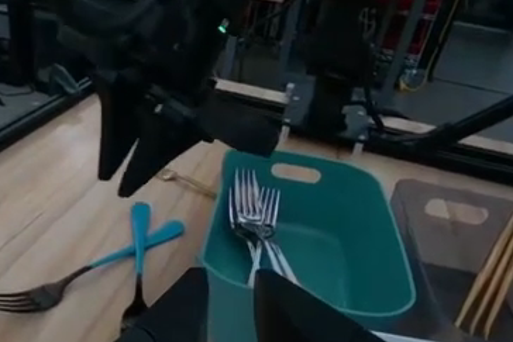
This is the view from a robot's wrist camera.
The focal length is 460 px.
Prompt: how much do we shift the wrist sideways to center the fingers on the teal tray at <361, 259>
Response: Right by 13.7 cm

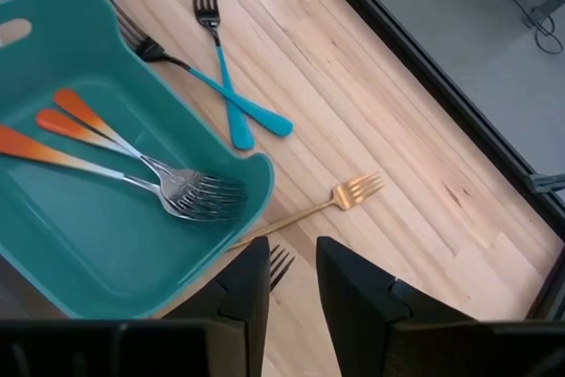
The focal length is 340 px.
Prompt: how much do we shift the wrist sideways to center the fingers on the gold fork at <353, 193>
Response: Right by 7.4 cm

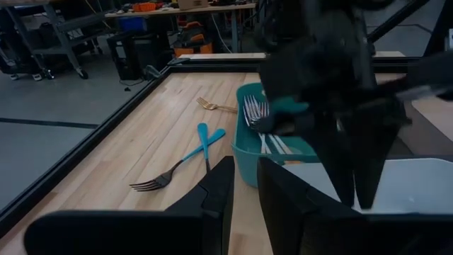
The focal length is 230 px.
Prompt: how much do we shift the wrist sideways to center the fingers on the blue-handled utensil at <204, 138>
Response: Left by 5.7 cm

